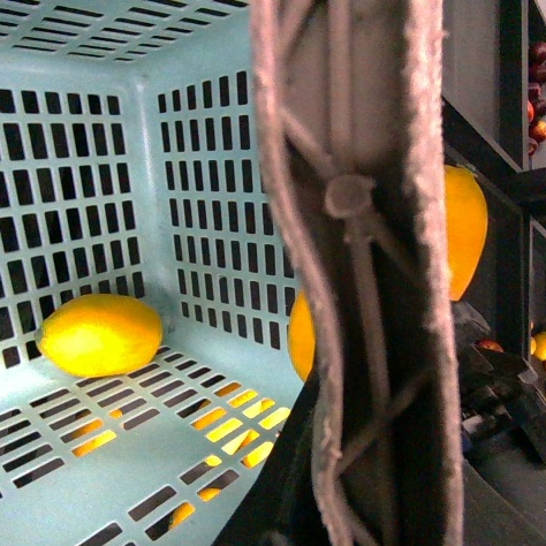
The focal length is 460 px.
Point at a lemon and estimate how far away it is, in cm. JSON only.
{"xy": [101, 334], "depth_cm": 28.3}
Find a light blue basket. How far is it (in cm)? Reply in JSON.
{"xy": [97, 167], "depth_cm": 30.3}
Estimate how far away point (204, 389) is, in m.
0.306
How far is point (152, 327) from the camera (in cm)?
30.9
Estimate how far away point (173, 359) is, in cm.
33.4
